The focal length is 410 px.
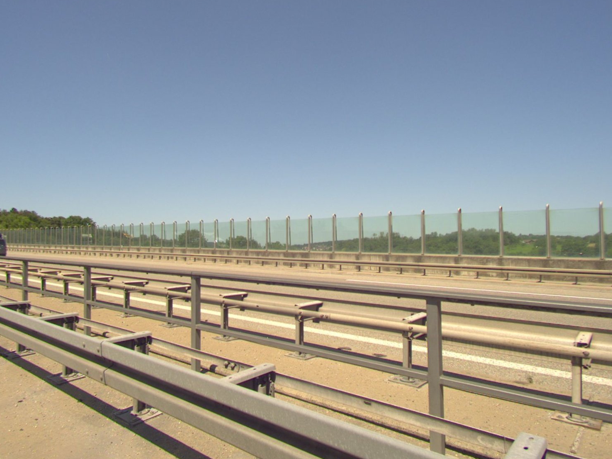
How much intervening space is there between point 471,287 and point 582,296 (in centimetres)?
384

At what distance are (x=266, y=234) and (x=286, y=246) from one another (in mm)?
2167

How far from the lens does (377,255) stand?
1010 inches

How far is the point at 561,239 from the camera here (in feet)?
66.5

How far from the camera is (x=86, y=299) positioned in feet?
31.2

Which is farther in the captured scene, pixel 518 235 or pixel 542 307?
pixel 518 235

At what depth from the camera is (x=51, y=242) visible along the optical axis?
2222 inches

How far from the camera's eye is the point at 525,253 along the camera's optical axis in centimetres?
2120

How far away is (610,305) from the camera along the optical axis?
467 inches

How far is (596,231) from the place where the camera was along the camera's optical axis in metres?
19.5

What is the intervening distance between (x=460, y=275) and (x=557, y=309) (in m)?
11.9

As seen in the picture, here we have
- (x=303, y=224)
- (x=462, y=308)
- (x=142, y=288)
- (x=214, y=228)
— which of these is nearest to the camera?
(x=142, y=288)

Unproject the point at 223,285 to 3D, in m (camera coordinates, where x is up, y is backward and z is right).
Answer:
(-2.06, -15.44, -3.14)

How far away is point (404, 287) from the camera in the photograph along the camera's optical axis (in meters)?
16.4

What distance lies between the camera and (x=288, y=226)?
30.1m

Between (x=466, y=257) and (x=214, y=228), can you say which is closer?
(x=466, y=257)

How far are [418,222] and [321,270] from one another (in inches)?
269

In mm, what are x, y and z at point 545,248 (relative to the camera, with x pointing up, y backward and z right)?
(-898, -20509, 11226)

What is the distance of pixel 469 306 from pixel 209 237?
88.8 ft

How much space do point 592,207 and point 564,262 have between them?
2624 millimetres

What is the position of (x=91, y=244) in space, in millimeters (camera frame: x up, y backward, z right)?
(-1809, -49154, -26586)

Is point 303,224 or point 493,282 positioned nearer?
point 493,282

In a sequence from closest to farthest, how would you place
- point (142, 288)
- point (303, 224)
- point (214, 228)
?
point (142, 288), point (303, 224), point (214, 228)
